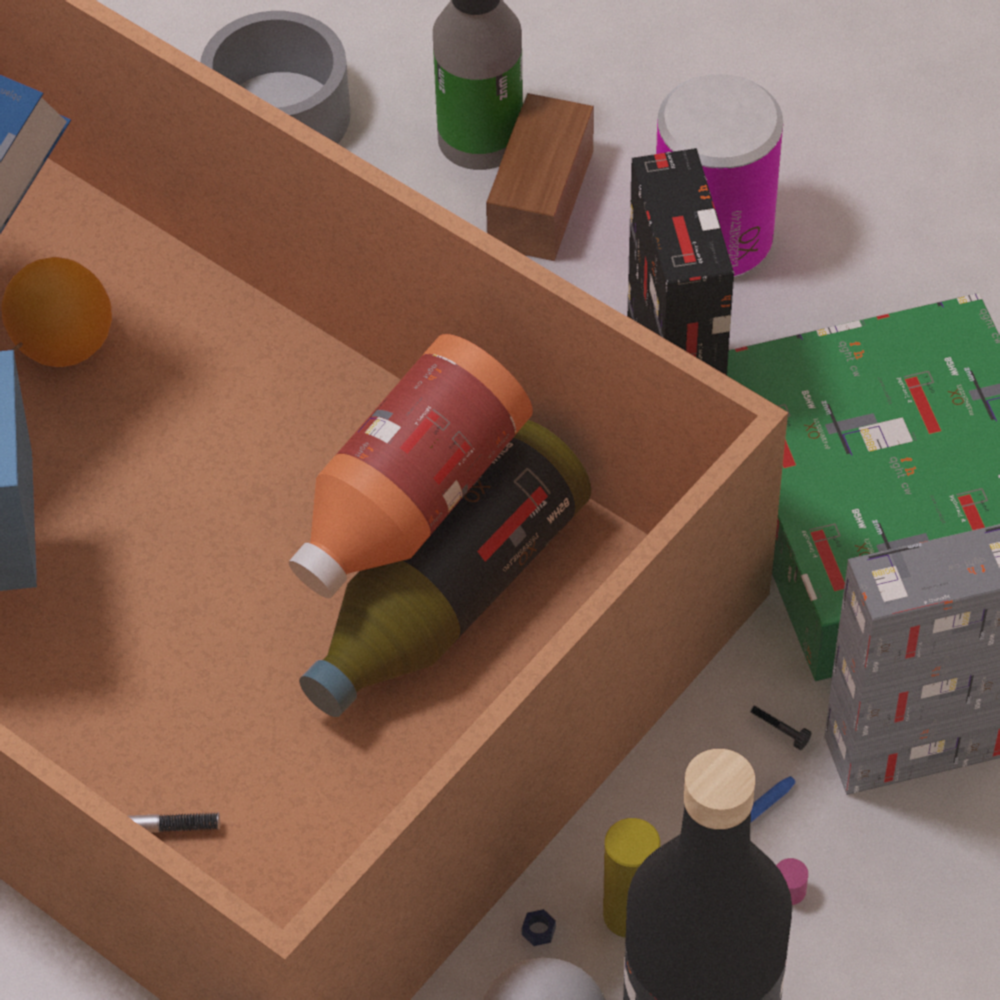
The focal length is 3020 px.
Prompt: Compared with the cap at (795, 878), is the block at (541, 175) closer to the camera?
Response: no

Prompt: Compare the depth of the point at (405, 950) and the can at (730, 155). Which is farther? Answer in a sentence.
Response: The can at (730, 155) is the farther one.

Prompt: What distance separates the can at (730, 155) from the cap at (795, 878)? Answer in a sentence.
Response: My estimate is 0.44 meters.

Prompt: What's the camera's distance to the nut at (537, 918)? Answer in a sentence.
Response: I'd estimate 1.59 meters.

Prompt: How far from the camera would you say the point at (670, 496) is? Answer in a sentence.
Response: I'd say 1.69 meters.

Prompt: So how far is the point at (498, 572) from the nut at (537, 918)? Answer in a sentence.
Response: I get 0.20 meters.

